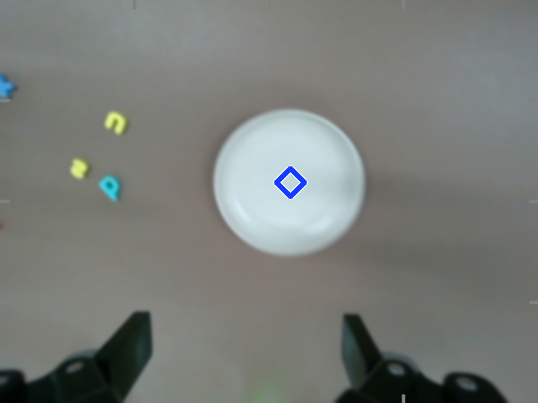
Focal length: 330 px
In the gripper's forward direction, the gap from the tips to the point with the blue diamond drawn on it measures 0.295 m.
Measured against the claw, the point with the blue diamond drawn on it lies right.
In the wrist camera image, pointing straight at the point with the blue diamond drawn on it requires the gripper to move up.
